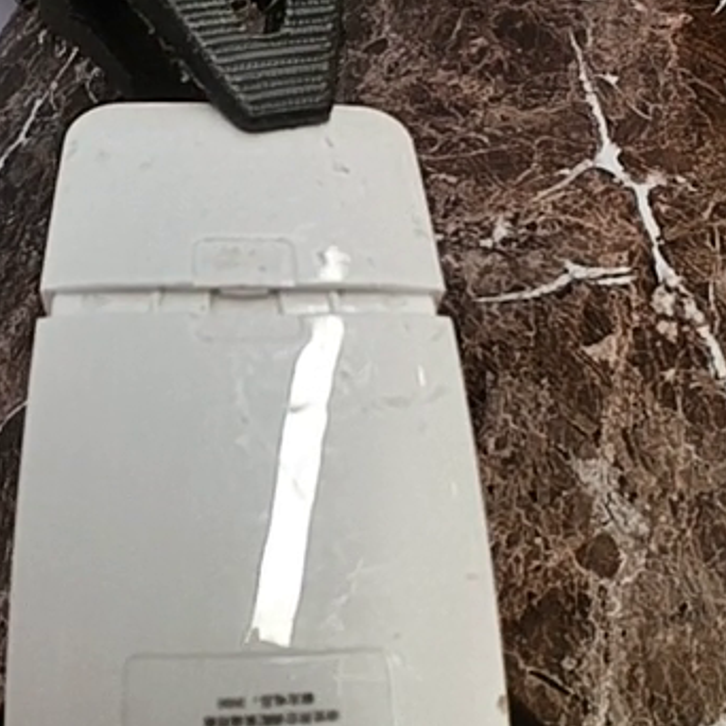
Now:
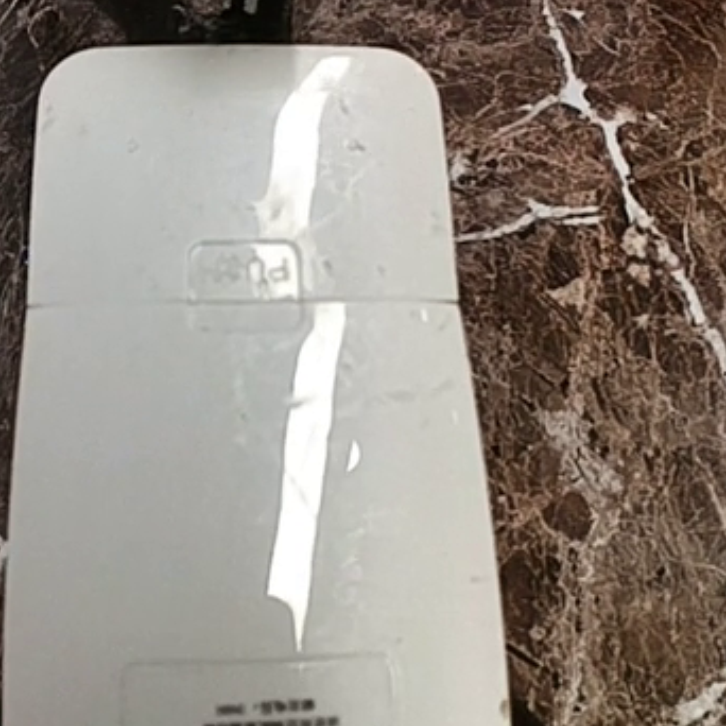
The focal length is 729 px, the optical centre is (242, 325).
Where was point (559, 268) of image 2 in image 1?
[593, 326]
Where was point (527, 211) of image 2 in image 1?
[564, 271]
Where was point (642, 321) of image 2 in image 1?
[669, 375]
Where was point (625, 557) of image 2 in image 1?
[650, 593]
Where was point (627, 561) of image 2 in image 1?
[652, 597]
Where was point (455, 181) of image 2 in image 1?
[497, 243]
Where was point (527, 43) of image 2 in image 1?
[565, 108]
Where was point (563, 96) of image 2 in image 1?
[598, 160]
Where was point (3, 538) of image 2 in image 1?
hidden
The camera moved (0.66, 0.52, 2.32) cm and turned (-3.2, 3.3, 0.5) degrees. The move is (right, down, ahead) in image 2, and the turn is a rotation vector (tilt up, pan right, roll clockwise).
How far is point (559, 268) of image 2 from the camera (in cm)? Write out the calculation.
Match in image 1: (593, 326)
Lens distortion: too large to triangulate
Depth by eye ≈ 26.3 cm
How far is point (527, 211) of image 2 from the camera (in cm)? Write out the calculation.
Match in image 1: (564, 271)
Lens distortion: too large to triangulate
Depth by eye ≈ 28.1 cm
